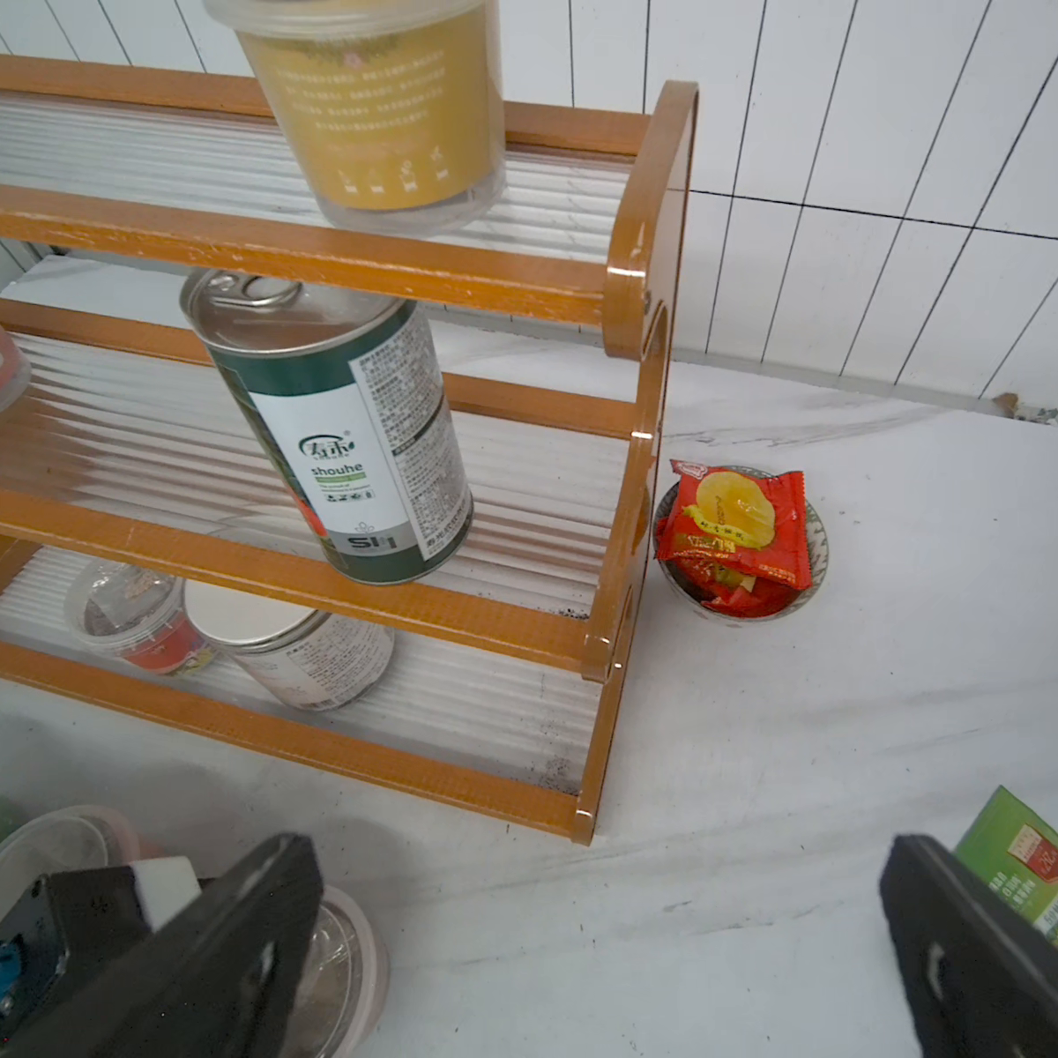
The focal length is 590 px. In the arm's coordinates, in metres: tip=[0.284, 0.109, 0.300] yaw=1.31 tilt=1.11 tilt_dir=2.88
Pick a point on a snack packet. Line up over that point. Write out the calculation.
Snack packet: at (737, 523)
Spot straight below the gripper: (600, 969)
Offset right in the image: about 0.093 m
Offset up in the image: about 0.234 m
Image right, in the arm's axes = (cos(yaw), sin(yaw)) = (cos(1.31), sin(1.31)) = (0.258, 0.966)
Image up, in the arm's axes = (-sin(yaw), cos(yaw)) = (-0.966, 0.258)
Move = offset right * image right + offset up * image up = 0.093 * (0.258, 0.966) + 0.234 * (-0.966, 0.258) = (-0.202, 0.150) m
New position = tip + move = (0.284, 0.109) + (-0.202, 0.150) = (0.082, 0.259) m
Distance to move = sqrt((-0.202)^2 + 0.150^2) = 0.252 m
Already lined up (within 0.02 m)? 0.252 >= 0.02, so no
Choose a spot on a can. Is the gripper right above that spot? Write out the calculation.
Can: at (325, 361)
Spot straight below the gripper: (600, 969)
Offset right in the image: about -0.089 m
Offset up in the image: about 0.136 m
Image right, in the arm's axes = (cos(yaw), sin(yaw)) = (cos(1.31), sin(1.31)) = (0.258, 0.966)
Image up, in the arm's axes = (-sin(yaw), cos(yaw)) = (-0.966, 0.258)
Move = offset right * image right + offset up * image up = -0.089 * (0.258, 0.966) + 0.136 * (-0.966, 0.258) = (-0.154, -0.051) m
New position = tip + move = (0.284, 0.109) + (-0.154, -0.051) = (0.130, 0.058) m
Distance to move = sqrt((-0.154)^2 + (-0.051)^2) = 0.162 m
Lined up (within 0.02 m)? 0.162 >= 0.02, so no
